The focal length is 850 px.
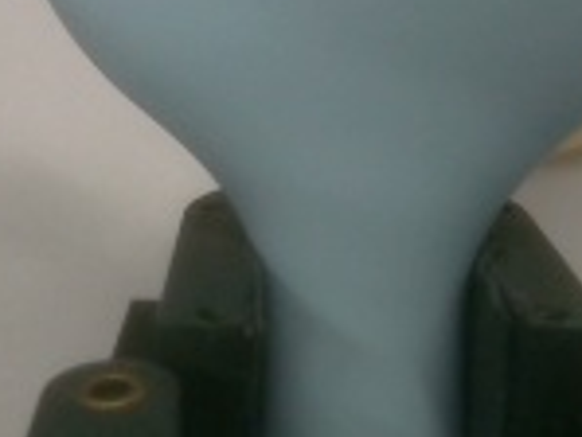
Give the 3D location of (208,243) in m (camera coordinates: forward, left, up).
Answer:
(0.090, 0.009, -0.003)

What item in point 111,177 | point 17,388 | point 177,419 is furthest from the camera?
point 111,177

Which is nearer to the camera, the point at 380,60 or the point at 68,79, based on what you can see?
the point at 380,60

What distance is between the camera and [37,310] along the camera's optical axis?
23.4cm

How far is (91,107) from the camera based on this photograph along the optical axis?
278 millimetres

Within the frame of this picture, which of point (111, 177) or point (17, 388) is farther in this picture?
point (111, 177)

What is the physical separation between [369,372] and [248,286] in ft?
0.048

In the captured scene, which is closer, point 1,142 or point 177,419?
point 177,419

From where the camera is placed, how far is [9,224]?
253 millimetres

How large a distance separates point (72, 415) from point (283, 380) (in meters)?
0.024

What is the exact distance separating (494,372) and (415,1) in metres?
0.034

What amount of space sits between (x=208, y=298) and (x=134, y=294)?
0.519 ft

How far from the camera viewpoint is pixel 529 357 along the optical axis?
0.242ft

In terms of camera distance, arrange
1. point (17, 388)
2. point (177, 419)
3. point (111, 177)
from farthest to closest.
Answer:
point (111, 177) → point (17, 388) → point (177, 419)

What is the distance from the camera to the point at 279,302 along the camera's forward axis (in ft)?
0.281

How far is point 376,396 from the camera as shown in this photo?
0.084m

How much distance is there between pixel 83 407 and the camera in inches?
2.69

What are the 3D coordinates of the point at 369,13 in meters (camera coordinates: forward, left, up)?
(0.075, -0.007, 0.018)

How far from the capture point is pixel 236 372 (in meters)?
0.074

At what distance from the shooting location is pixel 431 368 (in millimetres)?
85

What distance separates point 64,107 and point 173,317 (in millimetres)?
219

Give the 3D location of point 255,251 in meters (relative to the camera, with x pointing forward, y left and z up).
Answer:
(0.088, 0.004, -0.003)
